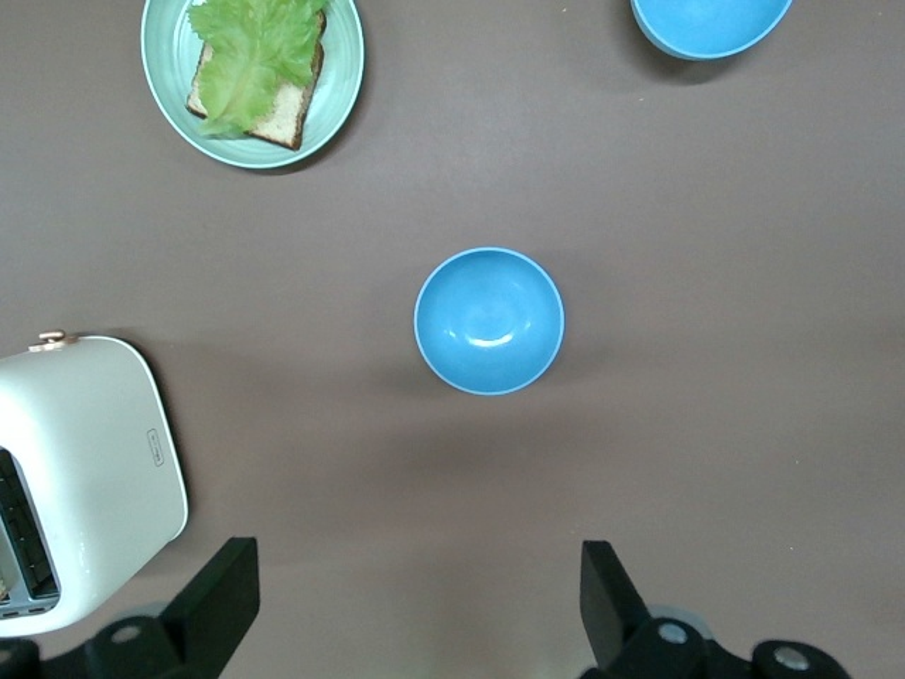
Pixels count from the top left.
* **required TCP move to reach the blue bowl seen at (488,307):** right by 4.0 cm, up by 6.6 cm, forward by 37.0 cm
